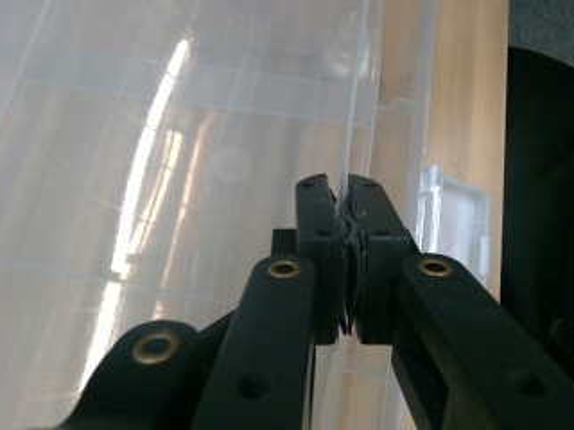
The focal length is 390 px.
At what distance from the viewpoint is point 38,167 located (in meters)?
0.235

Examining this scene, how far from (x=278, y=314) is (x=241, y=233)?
0.162m

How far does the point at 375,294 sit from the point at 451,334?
0.027 meters

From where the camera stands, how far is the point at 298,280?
0.247 ft

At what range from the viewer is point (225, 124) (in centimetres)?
24.6

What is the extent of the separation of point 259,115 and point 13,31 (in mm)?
164

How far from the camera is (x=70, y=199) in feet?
0.761

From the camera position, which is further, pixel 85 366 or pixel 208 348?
pixel 85 366

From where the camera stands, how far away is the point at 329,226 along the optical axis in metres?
0.091

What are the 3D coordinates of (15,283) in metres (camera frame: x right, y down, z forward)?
(-0.149, 0.038, 0.220)

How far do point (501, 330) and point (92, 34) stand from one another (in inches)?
11.22

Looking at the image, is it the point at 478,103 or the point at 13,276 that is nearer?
the point at 13,276

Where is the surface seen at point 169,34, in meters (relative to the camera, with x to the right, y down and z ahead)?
(-0.076, -0.117, 0.257)

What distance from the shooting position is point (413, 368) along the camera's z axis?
0.073 meters

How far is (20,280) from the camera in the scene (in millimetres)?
221

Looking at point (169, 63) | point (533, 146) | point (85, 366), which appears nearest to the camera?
point (85, 366)

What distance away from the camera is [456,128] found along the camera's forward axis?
27.9cm

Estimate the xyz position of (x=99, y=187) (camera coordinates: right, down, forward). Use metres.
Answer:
(-0.110, -0.016, 0.234)

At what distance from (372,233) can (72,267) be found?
0.198 m

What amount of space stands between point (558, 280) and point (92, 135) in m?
0.340

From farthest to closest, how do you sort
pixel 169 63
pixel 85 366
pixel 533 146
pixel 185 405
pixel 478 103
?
1. pixel 533 146
2. pixel 478 103
3. pixel 169 63
4. pixel 85 366
5. pixel 185 405

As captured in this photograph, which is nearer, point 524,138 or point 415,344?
point 415,344

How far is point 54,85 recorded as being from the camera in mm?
247
